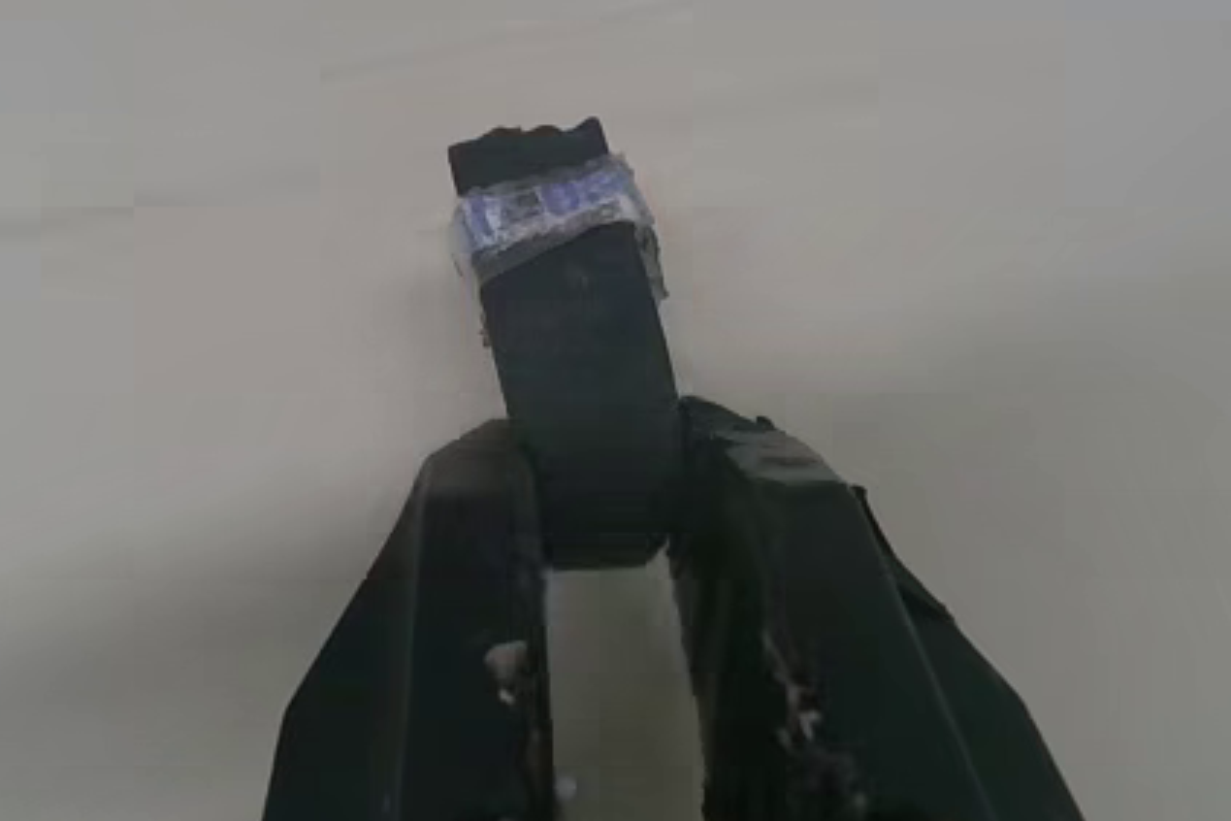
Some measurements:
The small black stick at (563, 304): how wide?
My estimate is 1.4 centimetres.
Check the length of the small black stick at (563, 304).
Probably 4.1 centimetres.
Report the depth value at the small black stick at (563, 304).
Around 9.5 centimetres.
